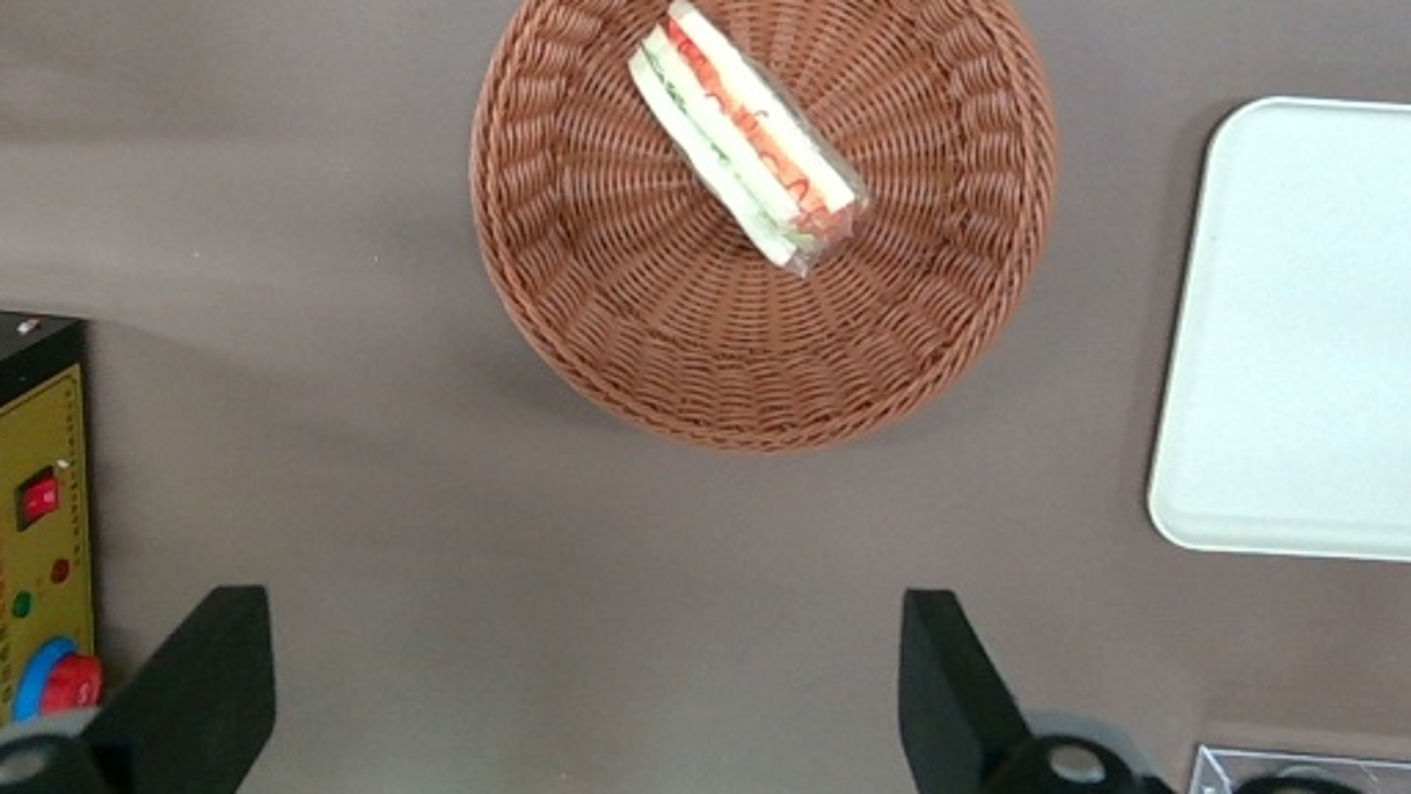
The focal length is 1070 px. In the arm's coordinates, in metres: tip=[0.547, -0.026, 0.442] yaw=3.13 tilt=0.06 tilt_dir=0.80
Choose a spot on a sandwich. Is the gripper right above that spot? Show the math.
Sandwich: pixel (742, 133)
Going straight down, the gripper lands at: (678, 196)
Gap right in the image ≈ 0.033 m
Gap up in the image ≈ 0.041 m
Image right, in the arm's axes = (cos(yaw), sin(yaw)) = (cos(3.13), sin(3.13)) = (-1.000, 0.012)
Image up, in the arm's axes = (-sin(yaw), cos(yaw)) = (-0.012, -1.000)
Move = gap right × image right + gap up × image up = 0.033 × (-1.000, 0.012) + 0.041 × (-0.012, -1.000) = (-0.033, -0.041) m
Target = tip + move = (0.547, -0.026) + (-0.033, -0.041) = (0.514, -0.067) m
Distance to move = √((-0.033)² + (-0.041)²) = 0.053 m
Lined up (within 0.02 m)? 0.053 ≥ 0.02, so no
